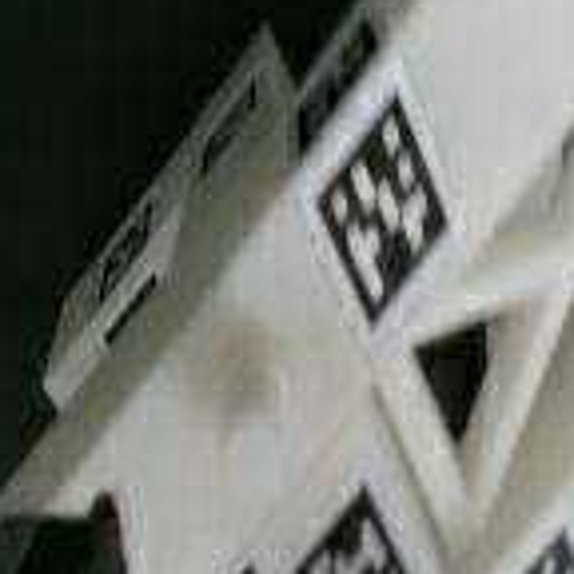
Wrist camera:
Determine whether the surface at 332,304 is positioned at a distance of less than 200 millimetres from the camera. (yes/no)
yes
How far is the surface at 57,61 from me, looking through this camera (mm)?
213 millimetres
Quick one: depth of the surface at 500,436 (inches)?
5.6 inches
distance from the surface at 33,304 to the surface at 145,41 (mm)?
68 millimetres
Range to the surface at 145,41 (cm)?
21.2 centimetres
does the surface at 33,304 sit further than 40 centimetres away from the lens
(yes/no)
no
